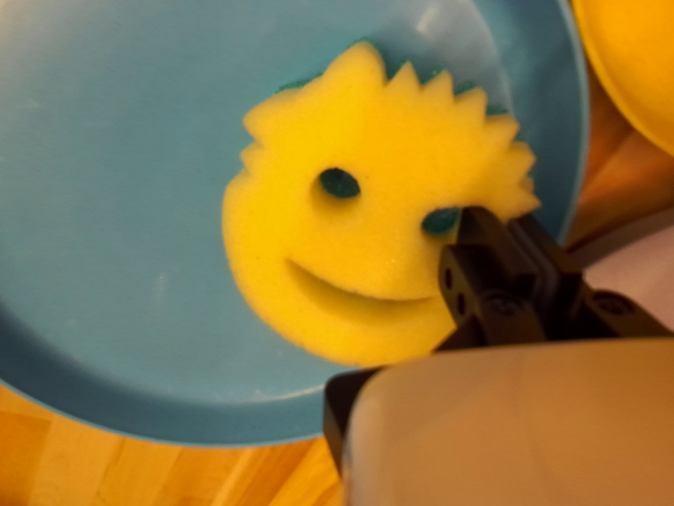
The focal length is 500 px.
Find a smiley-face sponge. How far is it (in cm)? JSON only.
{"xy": [378, 152], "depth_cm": 14.8}
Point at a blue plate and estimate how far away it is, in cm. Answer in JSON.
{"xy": [48, 136], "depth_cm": 17.8}
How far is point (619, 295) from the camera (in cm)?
11.4
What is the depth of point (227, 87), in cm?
17.3
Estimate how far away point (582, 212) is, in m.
0.215
